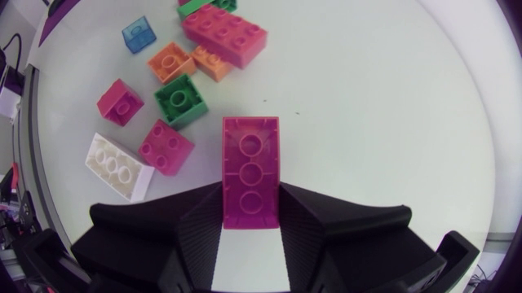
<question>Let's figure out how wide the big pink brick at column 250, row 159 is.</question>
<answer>3.1 centimeters</answer>
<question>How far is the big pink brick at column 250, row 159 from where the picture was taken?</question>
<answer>10.2 centimeters</answer>
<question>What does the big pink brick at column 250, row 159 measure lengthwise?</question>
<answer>6.3 centimeters</answer>
